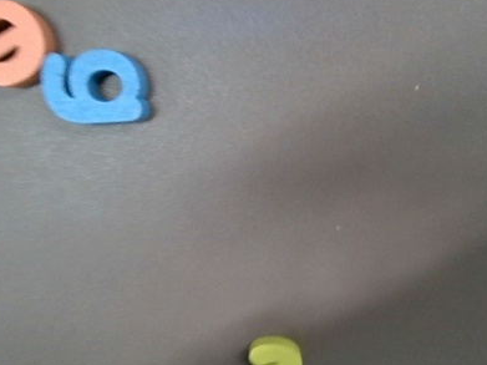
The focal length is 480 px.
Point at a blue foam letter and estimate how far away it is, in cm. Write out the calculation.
Position in the image: (71, 79)
Endpoints: (43, 89), (148, 83)
Span in the image = √((148 − 43)² + (89 − 83)²) = 105 px
Real span ≈ 3.5 cm
Distance from the camera = focal length × real span / span in the image = 480 × 3.5 / 105 = 16.0 cm
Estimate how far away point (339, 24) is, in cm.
16.2
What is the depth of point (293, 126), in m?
0.170
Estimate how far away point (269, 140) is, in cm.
17.1
